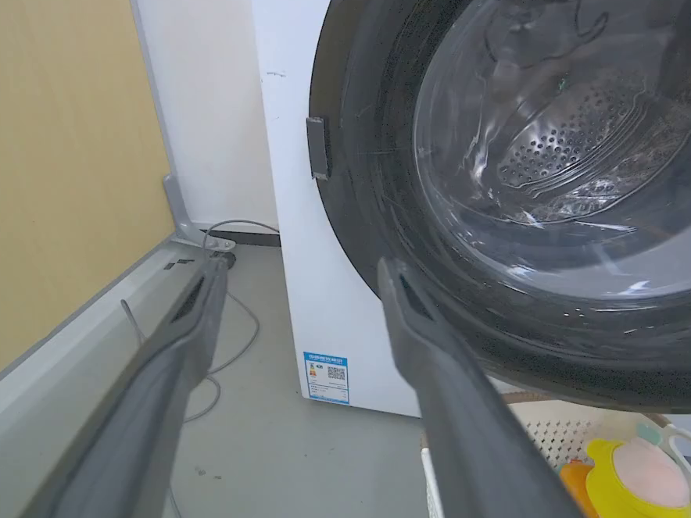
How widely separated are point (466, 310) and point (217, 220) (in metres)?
0.91

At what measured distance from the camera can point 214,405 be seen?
0.69 m

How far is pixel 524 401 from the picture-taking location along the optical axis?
0.50m

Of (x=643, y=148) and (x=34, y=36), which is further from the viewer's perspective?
(x=34, y=36)

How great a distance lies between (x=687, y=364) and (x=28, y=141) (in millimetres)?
1021

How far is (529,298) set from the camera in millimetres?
427

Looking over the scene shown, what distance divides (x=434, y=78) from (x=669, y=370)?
1.249 ft

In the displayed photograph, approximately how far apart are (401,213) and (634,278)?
255 mm

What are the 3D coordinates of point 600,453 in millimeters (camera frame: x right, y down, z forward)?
(302, 232, 474)

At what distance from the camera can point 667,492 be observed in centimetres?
40.8

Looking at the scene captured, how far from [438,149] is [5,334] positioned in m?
0.82

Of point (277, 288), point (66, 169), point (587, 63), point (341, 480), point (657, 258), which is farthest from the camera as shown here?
point (277, 288)

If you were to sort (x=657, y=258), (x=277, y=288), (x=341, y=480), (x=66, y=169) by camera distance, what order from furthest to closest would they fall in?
(x=277, y=288)
(x=66, y=169)
(x=341, y=480)
(x=657, y=258)

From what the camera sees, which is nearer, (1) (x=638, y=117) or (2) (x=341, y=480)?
(1) (x=638, y=117)

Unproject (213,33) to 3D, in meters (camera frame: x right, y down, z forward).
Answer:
(-0.315, -0.541, 0.862)

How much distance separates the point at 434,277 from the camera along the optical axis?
1.408ft

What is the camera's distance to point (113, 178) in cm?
85.7

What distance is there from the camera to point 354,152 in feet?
1.23

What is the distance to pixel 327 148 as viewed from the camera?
37.0 cm

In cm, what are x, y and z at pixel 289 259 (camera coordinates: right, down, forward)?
(-7.4, 0.0, 49.2)

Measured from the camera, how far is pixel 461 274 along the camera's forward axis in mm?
430

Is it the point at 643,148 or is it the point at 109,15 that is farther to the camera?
the point at 109,15

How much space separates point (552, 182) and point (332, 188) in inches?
9.34
